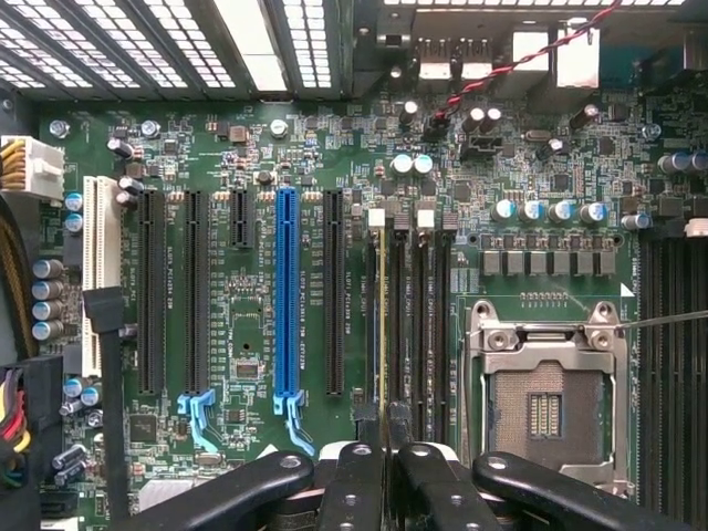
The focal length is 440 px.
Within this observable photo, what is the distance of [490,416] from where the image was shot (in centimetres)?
19.5

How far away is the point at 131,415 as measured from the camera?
0.20 meters

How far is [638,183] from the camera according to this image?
0.653 feet

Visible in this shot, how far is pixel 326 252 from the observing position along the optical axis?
191 millimetres

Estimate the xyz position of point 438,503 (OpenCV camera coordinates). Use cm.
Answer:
(1.6, 4.5, 8.3)

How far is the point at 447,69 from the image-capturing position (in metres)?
0.18

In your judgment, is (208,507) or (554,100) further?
(554,100)

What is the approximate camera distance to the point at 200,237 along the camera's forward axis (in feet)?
0.62

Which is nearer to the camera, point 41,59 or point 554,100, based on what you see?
point 41,59

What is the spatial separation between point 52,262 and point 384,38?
0.17 meters

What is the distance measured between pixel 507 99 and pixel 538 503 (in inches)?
6.71

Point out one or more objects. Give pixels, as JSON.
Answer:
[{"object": "ram", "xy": [384, 333]}]

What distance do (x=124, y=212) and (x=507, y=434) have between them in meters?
0.20

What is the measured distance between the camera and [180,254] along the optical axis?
19.8 centimetres

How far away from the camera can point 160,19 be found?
13.6cm

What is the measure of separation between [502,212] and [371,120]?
0.239 ft

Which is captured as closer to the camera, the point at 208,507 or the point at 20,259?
the point at 208,507

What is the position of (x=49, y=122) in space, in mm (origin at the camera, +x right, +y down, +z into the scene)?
(-140, -69, 198)
